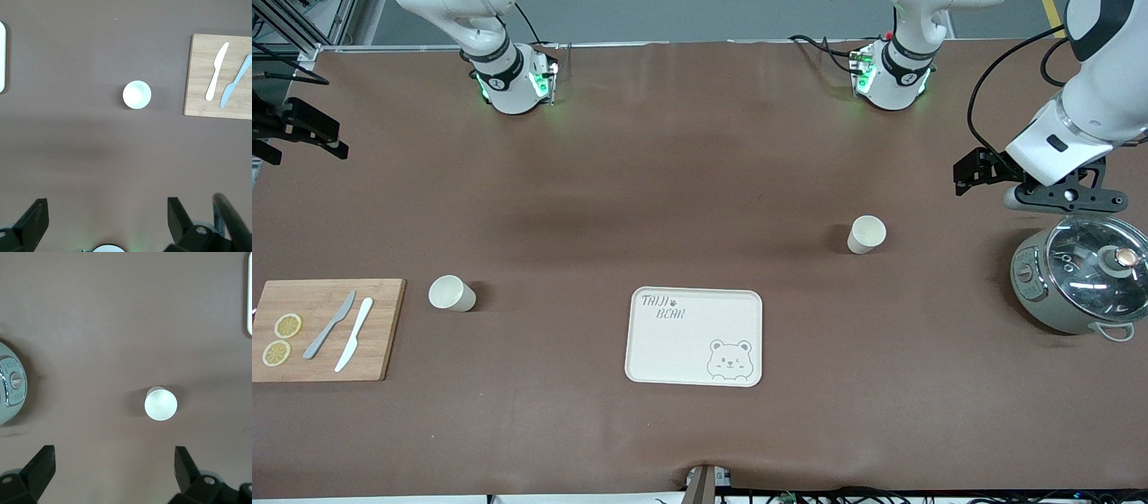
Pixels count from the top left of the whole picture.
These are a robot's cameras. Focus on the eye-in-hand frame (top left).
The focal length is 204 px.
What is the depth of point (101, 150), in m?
0.66
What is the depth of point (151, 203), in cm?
69.0
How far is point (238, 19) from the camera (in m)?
0.59
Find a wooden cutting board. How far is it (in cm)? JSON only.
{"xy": [251, 102], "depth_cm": 61.4}
